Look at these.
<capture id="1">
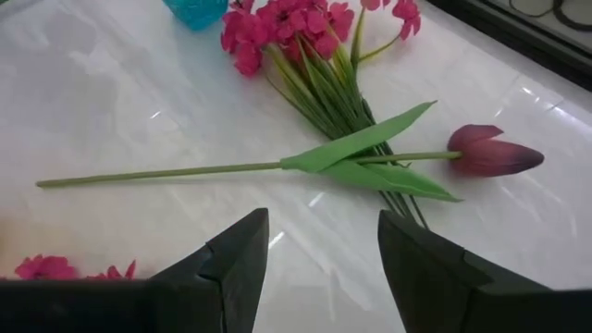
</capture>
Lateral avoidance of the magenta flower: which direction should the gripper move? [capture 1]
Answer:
left
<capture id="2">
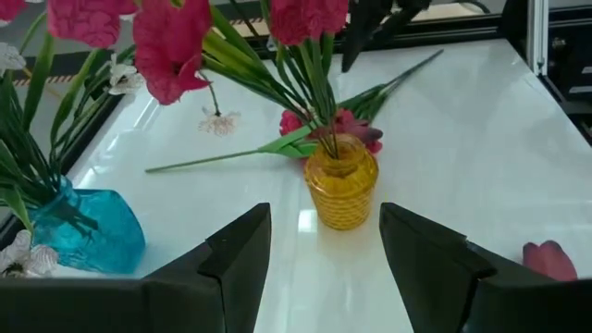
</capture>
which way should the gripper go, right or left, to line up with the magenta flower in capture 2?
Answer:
left
